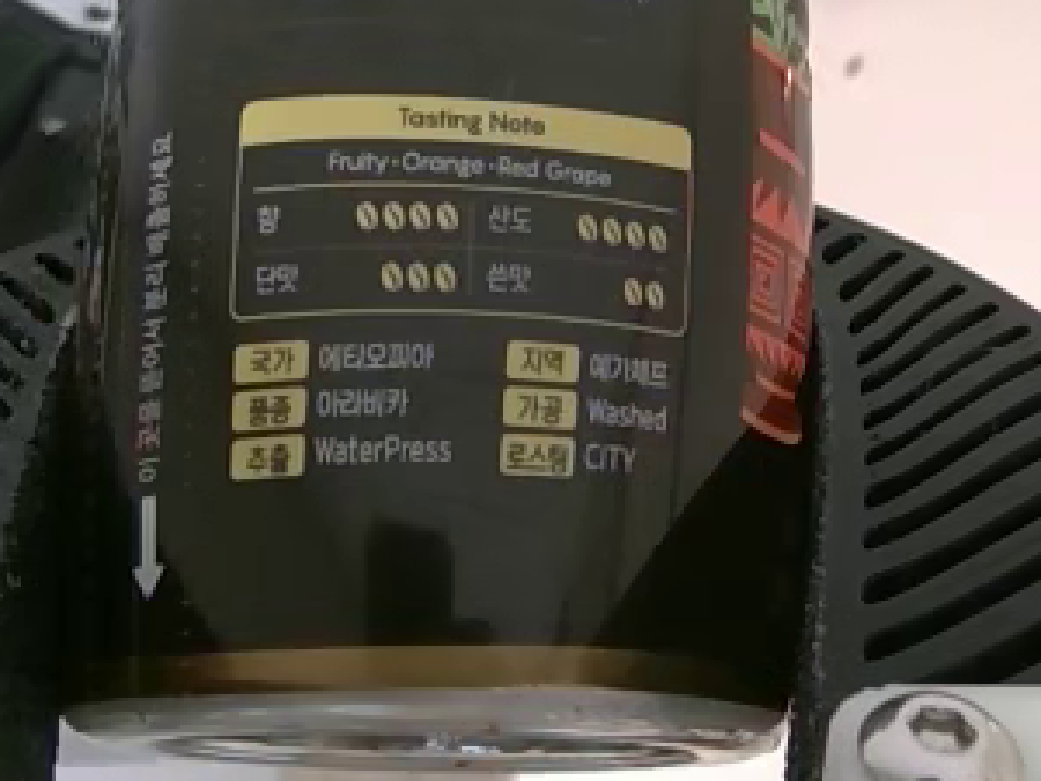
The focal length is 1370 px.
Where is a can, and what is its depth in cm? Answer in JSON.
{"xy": [442, 345], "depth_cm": 8.8}
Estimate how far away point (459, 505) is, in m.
0.086
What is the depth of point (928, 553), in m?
0.082
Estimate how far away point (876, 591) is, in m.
0.082
